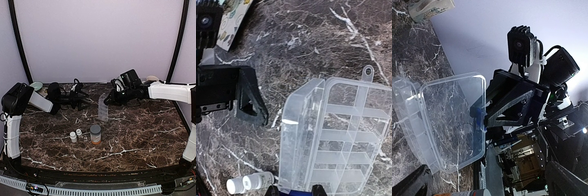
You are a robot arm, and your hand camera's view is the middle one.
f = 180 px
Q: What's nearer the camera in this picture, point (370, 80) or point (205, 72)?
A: point (205, 72)
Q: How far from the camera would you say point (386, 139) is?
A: 18.9cm
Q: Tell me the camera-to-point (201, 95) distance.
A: 19.2cm
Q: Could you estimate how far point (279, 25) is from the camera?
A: 35.2cm
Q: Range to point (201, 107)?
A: 19.6cm
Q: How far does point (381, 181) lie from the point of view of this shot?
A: 18.0cm
